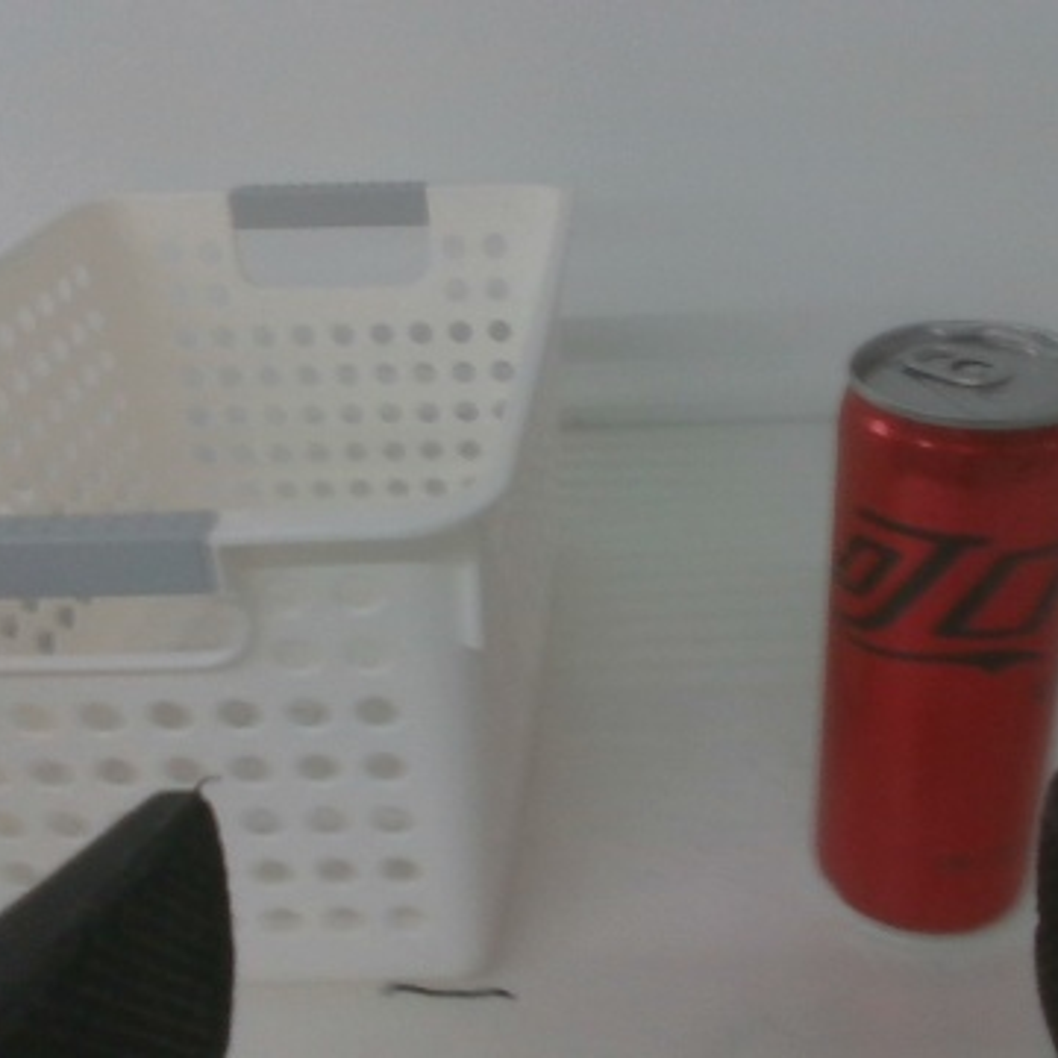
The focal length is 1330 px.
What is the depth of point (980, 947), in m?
0.34
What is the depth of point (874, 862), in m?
0.34
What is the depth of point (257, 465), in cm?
53.2
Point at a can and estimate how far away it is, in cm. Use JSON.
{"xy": [968, 442], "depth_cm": 26.4}
